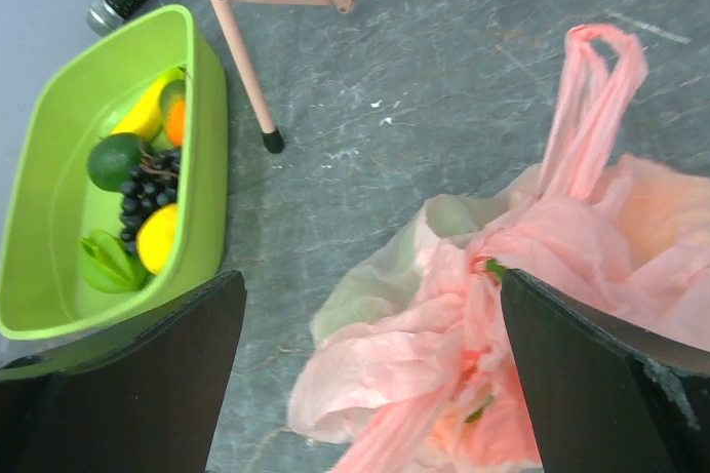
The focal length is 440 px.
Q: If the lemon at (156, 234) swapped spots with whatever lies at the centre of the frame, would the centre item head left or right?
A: Left.
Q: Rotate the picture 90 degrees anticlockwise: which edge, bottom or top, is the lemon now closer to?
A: Bottom.
